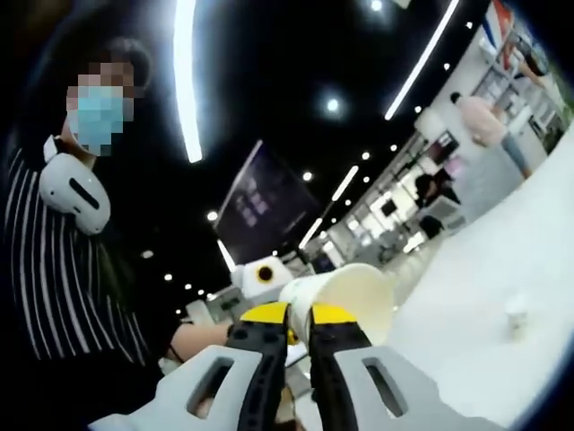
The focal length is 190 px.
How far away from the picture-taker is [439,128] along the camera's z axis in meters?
3.32

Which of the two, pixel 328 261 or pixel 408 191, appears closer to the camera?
pixel 408 191

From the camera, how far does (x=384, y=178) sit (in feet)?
17.64

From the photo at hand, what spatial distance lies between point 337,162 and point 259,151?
11.881 ft

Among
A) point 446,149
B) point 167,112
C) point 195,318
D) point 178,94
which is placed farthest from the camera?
point 195,318

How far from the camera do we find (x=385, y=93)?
278.9 cm

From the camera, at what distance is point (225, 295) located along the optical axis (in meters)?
5.09

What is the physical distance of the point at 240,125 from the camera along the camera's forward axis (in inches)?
84.25

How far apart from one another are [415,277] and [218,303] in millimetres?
5115

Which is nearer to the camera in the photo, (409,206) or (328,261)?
(409,206)

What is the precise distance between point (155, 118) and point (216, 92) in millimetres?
724

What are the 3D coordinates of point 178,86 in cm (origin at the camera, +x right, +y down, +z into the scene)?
(-89.0, -99.6, 96.5)

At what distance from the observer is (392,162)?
200.82 inches

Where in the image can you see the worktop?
[484, 287]

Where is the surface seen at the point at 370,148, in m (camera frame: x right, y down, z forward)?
(1.782, -1.689, 4.131)

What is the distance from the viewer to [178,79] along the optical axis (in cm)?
91.7

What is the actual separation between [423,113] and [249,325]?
18.133ft

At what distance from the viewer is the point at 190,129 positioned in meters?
1.32

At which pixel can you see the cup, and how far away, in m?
(349, 296), 0.121 m
